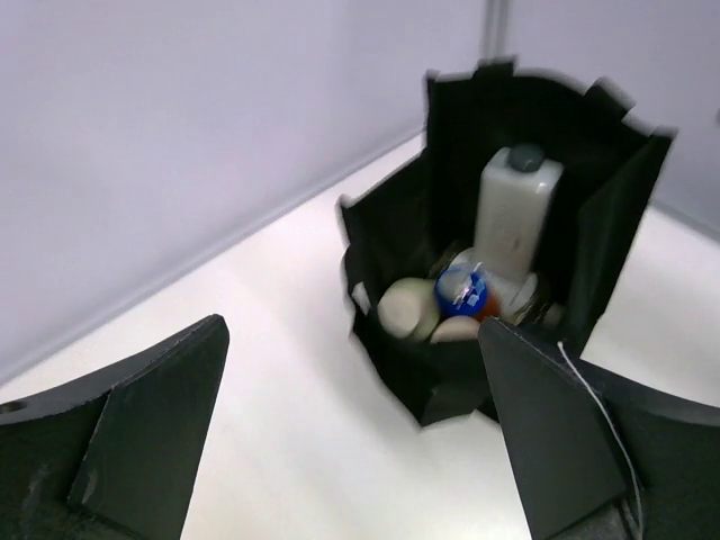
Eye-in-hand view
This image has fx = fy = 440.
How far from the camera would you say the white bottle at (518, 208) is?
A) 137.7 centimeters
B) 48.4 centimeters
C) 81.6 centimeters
B

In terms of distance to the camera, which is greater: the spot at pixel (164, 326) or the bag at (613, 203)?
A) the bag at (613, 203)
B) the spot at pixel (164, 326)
B

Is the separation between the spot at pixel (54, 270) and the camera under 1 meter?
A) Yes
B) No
A

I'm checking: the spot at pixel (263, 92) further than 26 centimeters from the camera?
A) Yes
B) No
A

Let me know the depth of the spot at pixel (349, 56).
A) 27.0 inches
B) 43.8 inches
A

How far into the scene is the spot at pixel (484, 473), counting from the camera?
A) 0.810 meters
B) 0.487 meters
B

